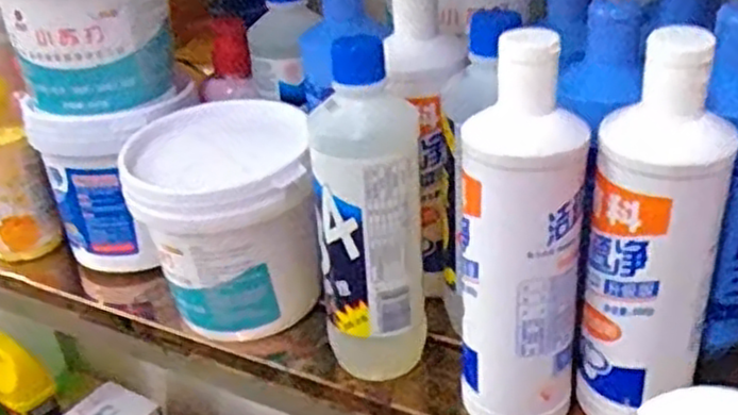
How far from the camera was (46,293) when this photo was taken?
59.4 centimetres

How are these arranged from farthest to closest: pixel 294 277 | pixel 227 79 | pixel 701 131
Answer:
1. pixel 227 79
2. pixel 294 277
3. pixel 701 131

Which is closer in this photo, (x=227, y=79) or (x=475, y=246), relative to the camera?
(x=475, y=246)

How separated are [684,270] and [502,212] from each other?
0.091m

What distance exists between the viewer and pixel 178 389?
1.052 metres

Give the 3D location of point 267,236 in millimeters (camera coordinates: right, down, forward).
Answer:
(-62, 18, 481)

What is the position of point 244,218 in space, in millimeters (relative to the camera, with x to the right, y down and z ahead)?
(-75, 7, 466)

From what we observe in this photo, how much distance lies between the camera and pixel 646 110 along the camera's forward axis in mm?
353

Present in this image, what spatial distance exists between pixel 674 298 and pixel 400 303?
0.495 feet

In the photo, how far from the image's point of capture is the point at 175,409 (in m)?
1.059

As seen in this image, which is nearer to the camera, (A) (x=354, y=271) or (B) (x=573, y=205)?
(B) (x=573, y=205)

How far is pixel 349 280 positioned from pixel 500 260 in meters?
0.101

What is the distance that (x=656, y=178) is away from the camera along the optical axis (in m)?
0.348

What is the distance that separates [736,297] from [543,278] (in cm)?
13.2

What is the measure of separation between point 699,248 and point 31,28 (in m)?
0.427

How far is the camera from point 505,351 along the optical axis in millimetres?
418

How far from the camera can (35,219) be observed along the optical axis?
0.613 metres

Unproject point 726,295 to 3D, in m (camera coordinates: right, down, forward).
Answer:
(0.201, 0.049, 0.439)

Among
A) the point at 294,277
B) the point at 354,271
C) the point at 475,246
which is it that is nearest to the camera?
the point at 475,246

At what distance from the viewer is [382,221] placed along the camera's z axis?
0.430m

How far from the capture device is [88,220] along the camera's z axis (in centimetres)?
57.7

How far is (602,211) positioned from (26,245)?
1.510ft

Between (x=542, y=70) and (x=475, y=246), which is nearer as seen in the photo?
(x=542, y=70)
